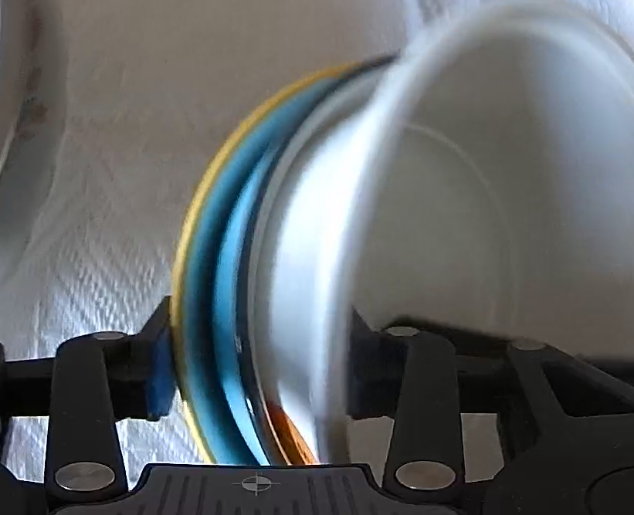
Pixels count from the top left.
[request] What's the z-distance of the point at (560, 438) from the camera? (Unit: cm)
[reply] 7.0 cm
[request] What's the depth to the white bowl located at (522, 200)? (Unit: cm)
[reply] 17.9 cm
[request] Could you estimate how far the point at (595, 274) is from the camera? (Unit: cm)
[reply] 17.4 cm
